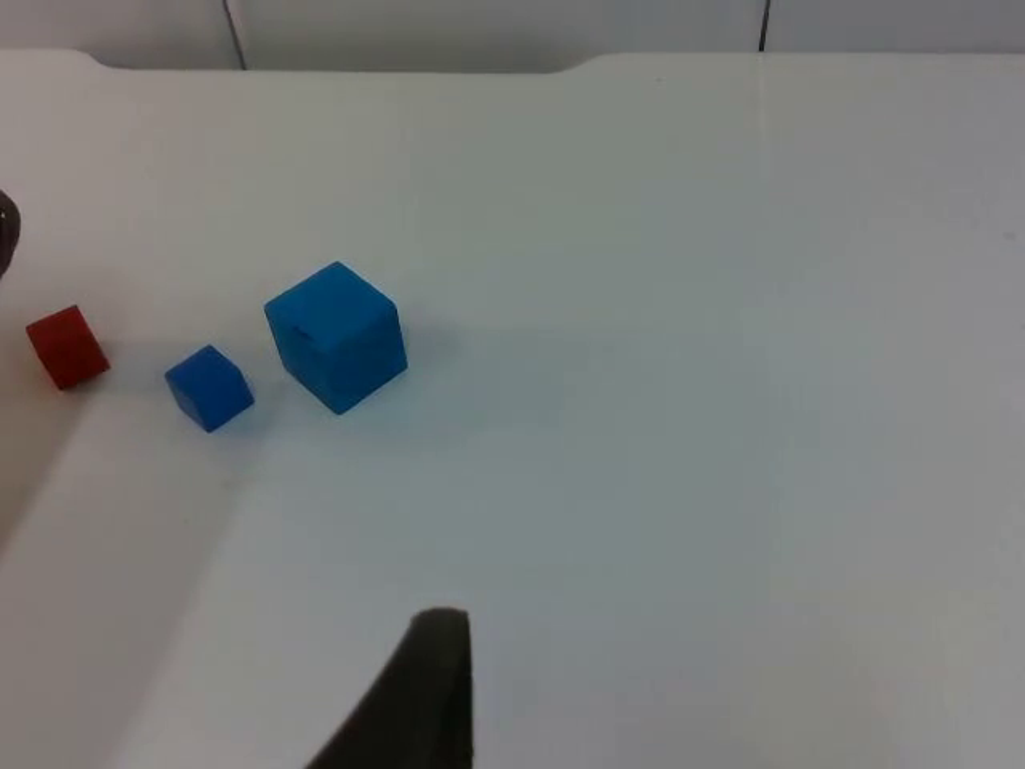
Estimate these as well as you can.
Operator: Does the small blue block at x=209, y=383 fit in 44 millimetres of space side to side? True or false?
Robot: True
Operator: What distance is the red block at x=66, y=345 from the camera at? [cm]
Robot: Depth: 52 centimetres.
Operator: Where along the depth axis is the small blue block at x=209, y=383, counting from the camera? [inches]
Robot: 20 inches or so.
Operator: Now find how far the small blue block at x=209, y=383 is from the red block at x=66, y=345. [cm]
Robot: Roughly 9 centimetres in a straight line.
